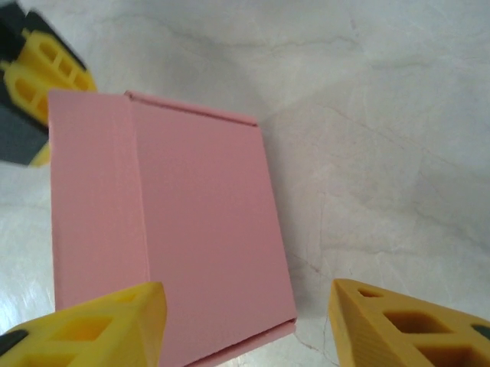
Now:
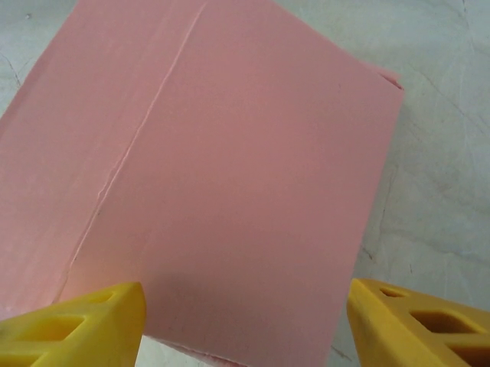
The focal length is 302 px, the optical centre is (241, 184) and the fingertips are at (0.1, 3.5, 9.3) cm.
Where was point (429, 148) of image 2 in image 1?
[347, 170]
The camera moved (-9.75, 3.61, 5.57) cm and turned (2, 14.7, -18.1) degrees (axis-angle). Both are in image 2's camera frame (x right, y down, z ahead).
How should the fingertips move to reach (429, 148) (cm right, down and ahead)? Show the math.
Same point in image 1: (347, 170)
Lens distortion: small
Corrected for the turn = (347, 170) rotated by (-2, -14.7, 18.1) degrees = (264, 201)
Shift in x = 264 - 429 = -165 px
Pixels from centre = 264 - 241 = 23 px
Depth = (focal length * move right - pixels from centre * move ahead) / shift = (302 * (-9.75) - 23 * 5.57) / (-165) = (-2944.5 - 128.11) / (-165) = -3072.61 / (-165) = 18.6 cm
Right of the camera = (x - centre x) * depth / focal length = (429 - 241) * 18.6 / 302 = 11.6 cm
Down from the camera = (y - centre y) * depth / focal length = (148 - 184) * 18.6 / 302 = -2.2 cm
From the fingertips = (right, down, depth) - fingertips = (11.6, -2.2, 18.6) - (0.1, 3.5, 9.3) = (11.5, -5.7, 9.3) cm
Between the fingers? no
